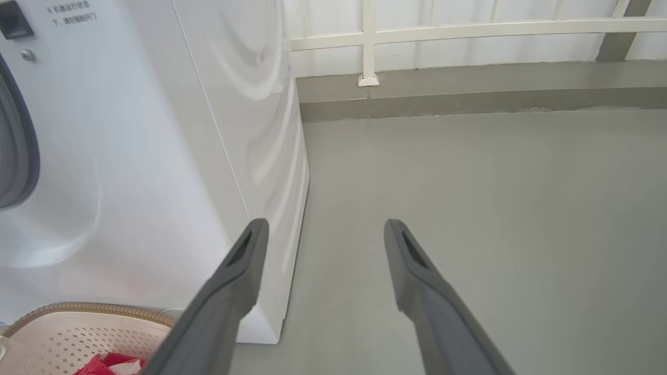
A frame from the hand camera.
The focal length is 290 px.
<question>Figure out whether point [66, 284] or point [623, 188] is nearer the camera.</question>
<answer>point [66, 284]</answer>
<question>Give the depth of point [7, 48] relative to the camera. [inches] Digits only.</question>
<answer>7</answer>
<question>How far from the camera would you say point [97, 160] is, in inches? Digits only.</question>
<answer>8</answer>
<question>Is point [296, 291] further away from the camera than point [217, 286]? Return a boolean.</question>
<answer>true</answer>
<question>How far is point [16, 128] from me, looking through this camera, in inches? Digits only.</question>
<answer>8</answer>
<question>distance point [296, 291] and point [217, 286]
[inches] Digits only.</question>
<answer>19</answer>
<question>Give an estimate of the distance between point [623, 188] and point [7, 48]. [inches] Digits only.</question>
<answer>38</answer>
